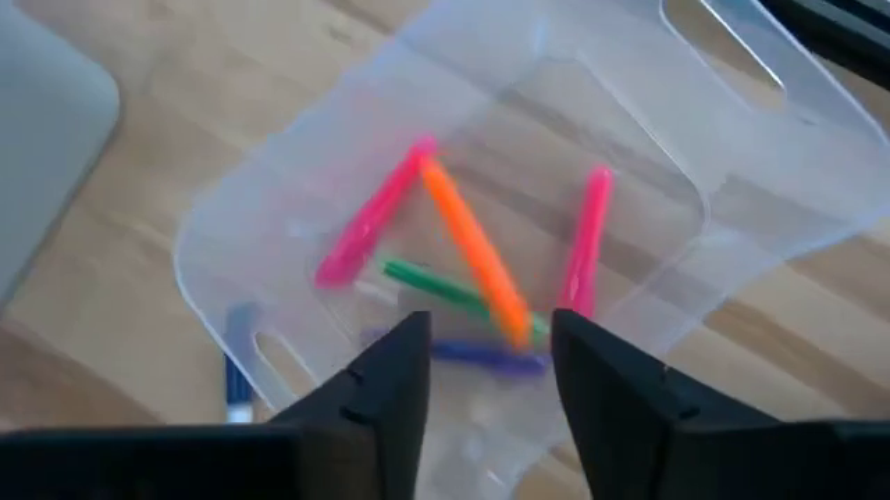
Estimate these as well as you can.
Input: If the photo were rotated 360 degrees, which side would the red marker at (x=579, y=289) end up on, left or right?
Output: right
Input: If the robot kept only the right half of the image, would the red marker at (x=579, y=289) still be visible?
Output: yes
